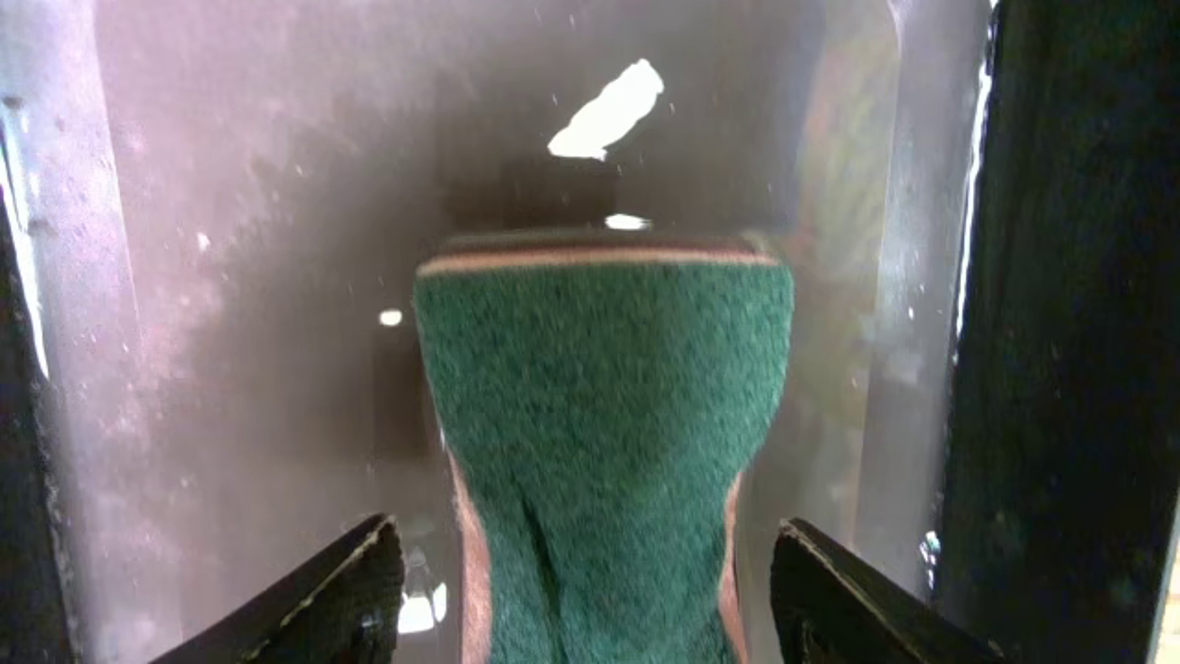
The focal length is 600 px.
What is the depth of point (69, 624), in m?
0.111
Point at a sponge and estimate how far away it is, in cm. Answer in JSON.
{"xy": [603, 334], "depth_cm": 8.0}
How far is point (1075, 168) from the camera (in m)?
0.095
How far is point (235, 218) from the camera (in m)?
0.104
